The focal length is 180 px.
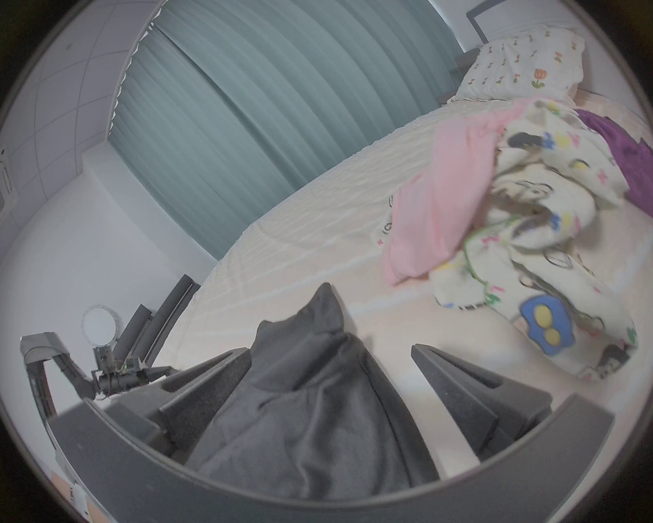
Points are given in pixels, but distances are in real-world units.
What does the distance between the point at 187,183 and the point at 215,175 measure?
42.7 centimetres

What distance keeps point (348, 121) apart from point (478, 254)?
1323 mm

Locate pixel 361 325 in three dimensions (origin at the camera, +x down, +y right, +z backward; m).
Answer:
(0.063, 0.035, -0.167)

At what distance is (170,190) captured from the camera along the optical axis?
1.57 metres

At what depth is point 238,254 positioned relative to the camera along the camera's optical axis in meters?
0.80

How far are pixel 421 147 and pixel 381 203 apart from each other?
258 mm

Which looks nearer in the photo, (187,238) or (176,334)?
(176,334)

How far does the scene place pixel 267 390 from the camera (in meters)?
0.16

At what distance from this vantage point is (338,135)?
3.589 ft

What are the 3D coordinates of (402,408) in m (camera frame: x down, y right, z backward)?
(0.097, 0.050, -0.090)

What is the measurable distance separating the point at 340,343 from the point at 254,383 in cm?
13.3

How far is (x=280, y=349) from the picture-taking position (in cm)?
18.3

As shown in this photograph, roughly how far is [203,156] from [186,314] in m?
1.44

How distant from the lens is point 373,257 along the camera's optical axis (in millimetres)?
222

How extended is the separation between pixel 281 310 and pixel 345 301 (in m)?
0.12

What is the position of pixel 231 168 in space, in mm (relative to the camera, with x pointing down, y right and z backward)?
(-843, -859, -1363)

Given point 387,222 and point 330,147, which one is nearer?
point 387,222

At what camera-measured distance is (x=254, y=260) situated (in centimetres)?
54.7

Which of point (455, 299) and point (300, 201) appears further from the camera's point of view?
point (300, 201)

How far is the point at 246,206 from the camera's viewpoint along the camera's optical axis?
164.2 cm

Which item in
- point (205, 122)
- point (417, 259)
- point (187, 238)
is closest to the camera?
point (417, 259)

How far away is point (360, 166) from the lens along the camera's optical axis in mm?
590

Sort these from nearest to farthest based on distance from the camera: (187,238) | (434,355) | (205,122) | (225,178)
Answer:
1. (434,355)
2. (205,122)
3. (225,178)
4. (187,238)
